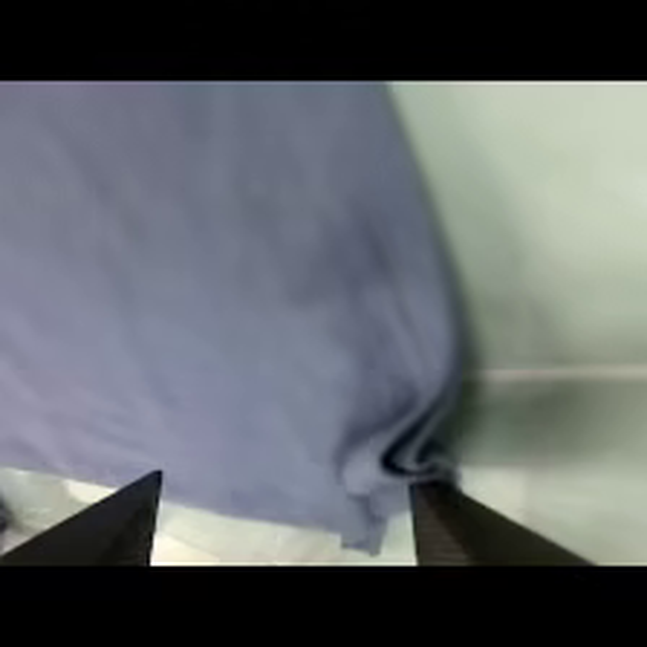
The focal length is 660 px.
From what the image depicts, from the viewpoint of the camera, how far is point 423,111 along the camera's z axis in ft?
0.400

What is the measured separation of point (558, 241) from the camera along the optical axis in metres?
0.123

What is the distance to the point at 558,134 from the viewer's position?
111 mm

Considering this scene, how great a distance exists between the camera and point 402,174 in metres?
0.132

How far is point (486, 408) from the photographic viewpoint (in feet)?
0.524

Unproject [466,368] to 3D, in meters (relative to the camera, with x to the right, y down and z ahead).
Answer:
(0.044, 0.002, 0.155)

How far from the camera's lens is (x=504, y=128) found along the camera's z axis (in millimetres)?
116

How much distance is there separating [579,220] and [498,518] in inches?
2.87

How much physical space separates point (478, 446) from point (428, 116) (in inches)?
3.35

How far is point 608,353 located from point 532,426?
29 mm

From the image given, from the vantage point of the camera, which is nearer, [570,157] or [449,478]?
[570,157]

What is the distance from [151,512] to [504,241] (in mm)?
115

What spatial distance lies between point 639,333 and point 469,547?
5.9cm

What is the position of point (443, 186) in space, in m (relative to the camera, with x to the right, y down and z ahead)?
(0.032, -0.034, 0.129)

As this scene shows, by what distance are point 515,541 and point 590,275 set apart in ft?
0.192

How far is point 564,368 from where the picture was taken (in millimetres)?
140

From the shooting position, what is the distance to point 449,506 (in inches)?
6.57

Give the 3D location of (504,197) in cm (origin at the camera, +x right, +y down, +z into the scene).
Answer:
(4.2, -3.0, 12.4)

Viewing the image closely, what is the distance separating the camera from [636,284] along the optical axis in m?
0.119

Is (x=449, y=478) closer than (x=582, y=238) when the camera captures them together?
No

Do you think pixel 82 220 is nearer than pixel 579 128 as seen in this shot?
No
